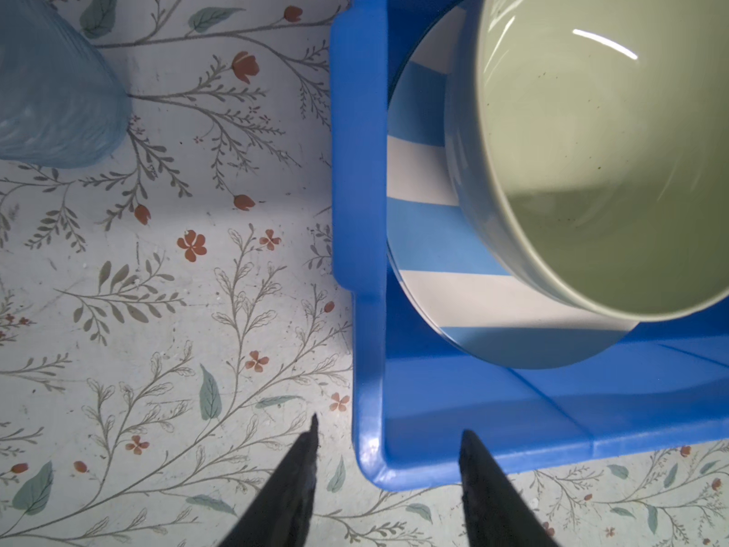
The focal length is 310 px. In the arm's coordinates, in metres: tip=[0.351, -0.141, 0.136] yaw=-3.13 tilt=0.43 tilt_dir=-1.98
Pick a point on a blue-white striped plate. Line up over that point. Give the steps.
Blue-white striped plate: at (489, 314)
Going straight down, the gripper lands at: (370, 408)
Gap right in the picture ≈ 0.077 m
Gap up in the picture ≈ 0.022 m
Picture right, in the arm's axes = (cos(yaw), sin(yaw)) = (cos(-3.13), sin(-3.13)) = (-1.000, -0.012)
Picture up, in the arm's axes = (-sin(yaw), cos(yaw)) = (0.012, -1.000)
Move = gap right × picture right + gap up × picture up = 0.077 × (-1.000, -0.012) + 0.022 × (0.012, -1.000) = (-0.077, -0.023) m
Goal = tip + move = (0.351, -0.141) + (-0.077, -0.023) = (0.274, -0.164) m
Distance to move = √((-0.077)² + (-0.023)²) = 0.080 m
Lined up already (within 0.02 m)? 0.080 ≥ 0.02, so no
